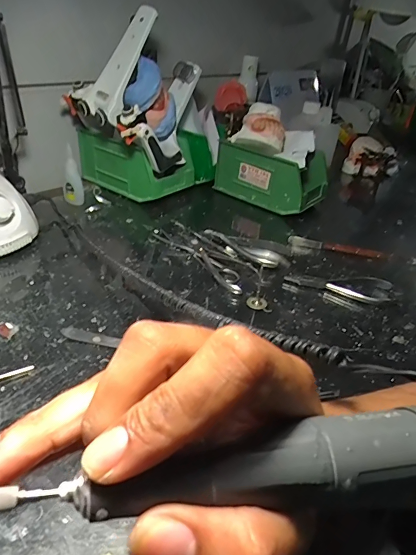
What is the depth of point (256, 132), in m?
0.60
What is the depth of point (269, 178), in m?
0.63
